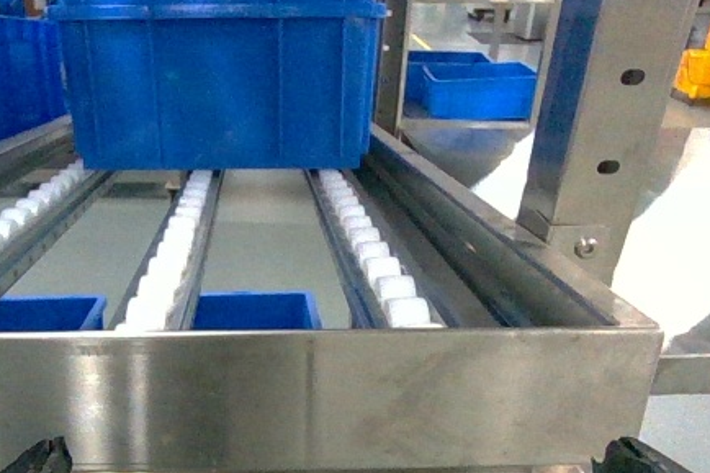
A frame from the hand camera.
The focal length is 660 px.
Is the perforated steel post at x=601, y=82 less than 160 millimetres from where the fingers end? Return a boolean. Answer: False
